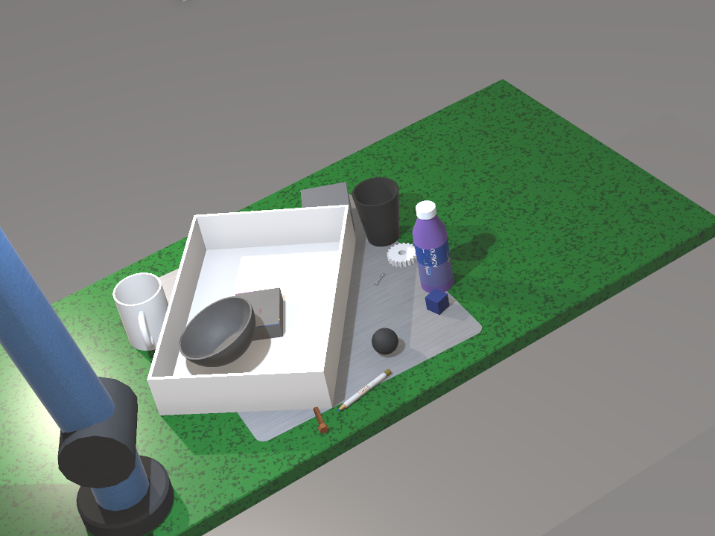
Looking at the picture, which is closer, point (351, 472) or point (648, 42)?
point (351, 472)

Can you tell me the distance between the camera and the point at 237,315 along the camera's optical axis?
2083mm

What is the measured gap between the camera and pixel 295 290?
2.18m

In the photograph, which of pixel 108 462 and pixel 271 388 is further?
pixel 271 388

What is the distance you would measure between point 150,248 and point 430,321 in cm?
159.7

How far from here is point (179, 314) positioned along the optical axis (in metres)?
2.12

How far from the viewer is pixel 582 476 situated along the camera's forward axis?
274.0cm

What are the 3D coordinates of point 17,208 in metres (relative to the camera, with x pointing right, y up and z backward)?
(-0.938, 0.163, -3.761)

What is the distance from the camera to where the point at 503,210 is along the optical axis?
2.26m

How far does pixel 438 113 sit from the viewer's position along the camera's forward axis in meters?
2.50

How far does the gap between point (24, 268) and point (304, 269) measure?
676 mm

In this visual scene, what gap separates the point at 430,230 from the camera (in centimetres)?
205.2

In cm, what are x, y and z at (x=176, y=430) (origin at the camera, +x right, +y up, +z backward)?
(-26.3, -23.7, -198.7)

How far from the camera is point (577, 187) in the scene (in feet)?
7.46

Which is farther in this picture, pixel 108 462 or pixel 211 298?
pixel 211 298

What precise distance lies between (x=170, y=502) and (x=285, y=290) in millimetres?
448

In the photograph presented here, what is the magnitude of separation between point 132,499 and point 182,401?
200 mm
